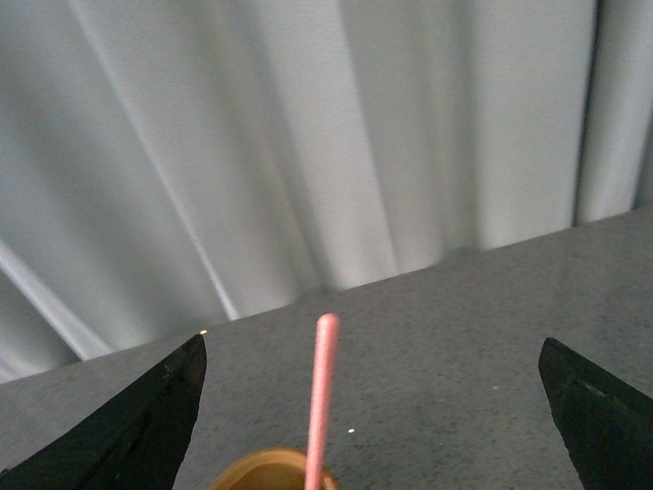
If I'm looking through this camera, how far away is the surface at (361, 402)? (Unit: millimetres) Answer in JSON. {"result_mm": 383}
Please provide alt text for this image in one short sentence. A slender pink stick stands upright in a round, orange-brown container between two dark gripper fingers.
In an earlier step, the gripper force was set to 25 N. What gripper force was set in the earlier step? The gripper force was set to 25 N.
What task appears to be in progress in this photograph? Picking or placing a stick
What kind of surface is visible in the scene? A dark grey, speckled surface
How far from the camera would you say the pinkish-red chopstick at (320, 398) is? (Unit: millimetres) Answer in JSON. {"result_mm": 172}
